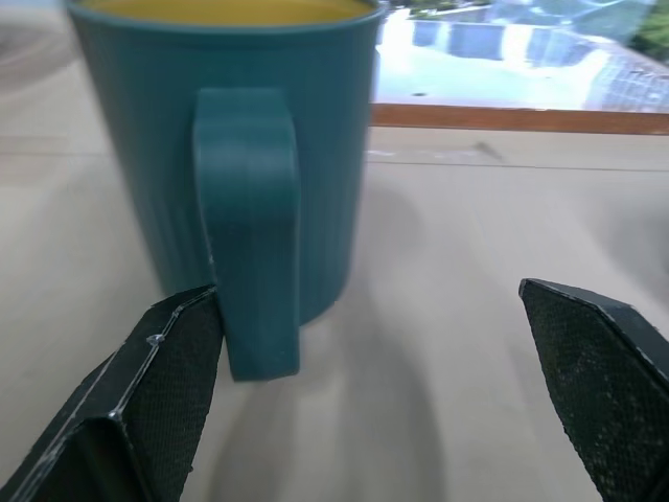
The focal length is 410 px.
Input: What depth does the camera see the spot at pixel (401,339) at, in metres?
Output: 0.135m
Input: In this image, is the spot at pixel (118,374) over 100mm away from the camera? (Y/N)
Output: N
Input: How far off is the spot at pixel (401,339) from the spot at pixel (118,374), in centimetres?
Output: 9.2cm
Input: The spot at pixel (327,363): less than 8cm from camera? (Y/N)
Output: N
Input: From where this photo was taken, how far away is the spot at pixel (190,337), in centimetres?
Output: 7.5cm
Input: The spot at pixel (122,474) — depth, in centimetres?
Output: 5.9cm
